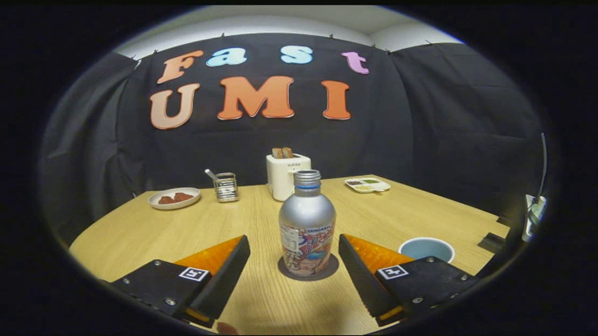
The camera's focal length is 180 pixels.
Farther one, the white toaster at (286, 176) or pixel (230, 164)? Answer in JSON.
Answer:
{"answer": "pixel (230, 164)"}
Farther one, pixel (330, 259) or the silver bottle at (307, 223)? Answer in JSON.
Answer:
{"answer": "pixel (330, 259)"}
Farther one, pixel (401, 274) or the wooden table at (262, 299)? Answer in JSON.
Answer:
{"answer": "wooden table at (262, 299)"}
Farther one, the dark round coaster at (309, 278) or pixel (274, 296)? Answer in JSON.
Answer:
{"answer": "dark round coaster at (309, 278)"}
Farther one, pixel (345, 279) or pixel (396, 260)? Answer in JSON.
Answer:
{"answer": "pixel (345, 279)"}
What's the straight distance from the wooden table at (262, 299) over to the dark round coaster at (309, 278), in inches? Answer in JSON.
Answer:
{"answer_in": 2.9}
